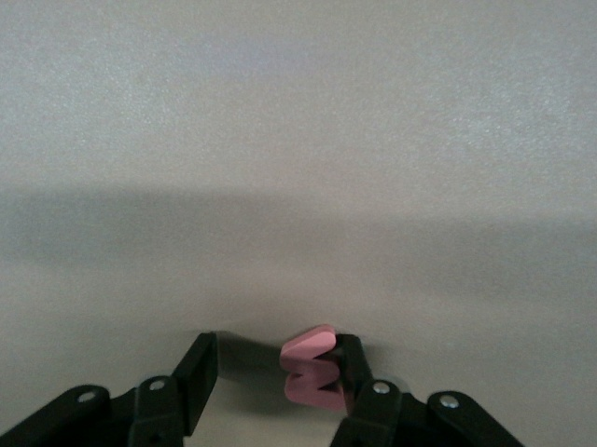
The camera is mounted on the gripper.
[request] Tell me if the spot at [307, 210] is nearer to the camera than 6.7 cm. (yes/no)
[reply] No.
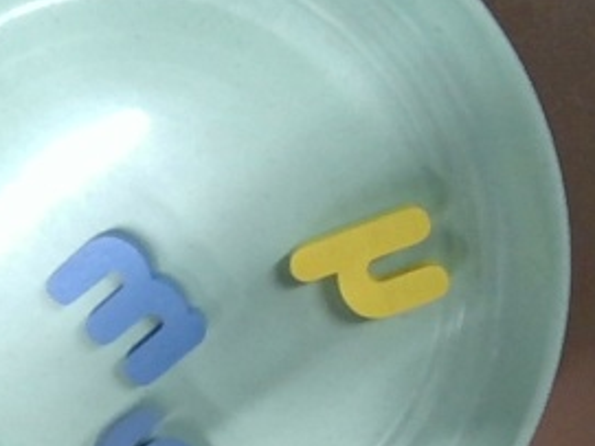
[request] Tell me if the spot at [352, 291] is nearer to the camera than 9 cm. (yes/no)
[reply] No.
